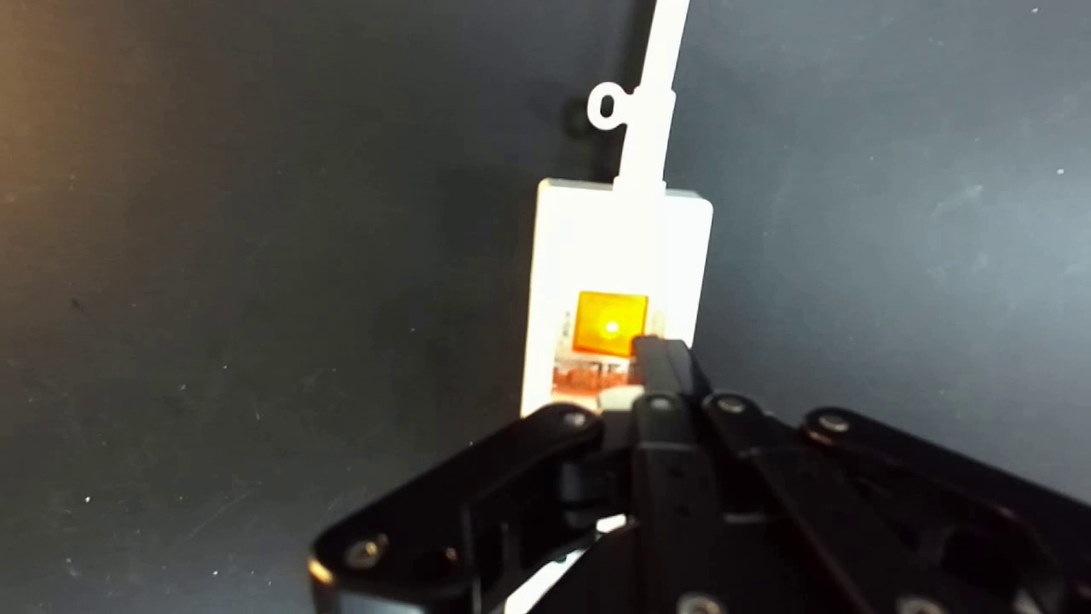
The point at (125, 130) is 0.0 cm above the table.
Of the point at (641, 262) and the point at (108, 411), the point at (108, 411) is lower.
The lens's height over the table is 21.5 cm.
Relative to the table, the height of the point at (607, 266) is 3.7 cm.
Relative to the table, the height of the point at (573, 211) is 3.7 cm.
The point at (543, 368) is 3.6 cm above the table.
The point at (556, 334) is 3.6 cm above the table.
